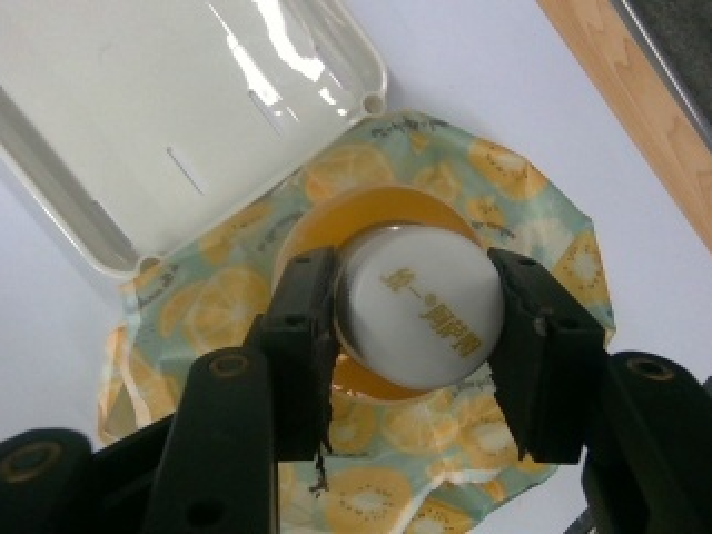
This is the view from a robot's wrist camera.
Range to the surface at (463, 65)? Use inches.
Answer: approx. 13.6 inches
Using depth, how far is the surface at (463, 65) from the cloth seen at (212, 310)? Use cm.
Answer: approx. 25.0 centimeters
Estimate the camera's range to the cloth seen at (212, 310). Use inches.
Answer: approx. 9.0 inches
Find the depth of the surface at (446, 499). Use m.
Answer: approx. 0.274 meters
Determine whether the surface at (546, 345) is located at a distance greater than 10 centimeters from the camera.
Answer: no
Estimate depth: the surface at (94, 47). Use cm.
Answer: approx. 29.5 centimeters
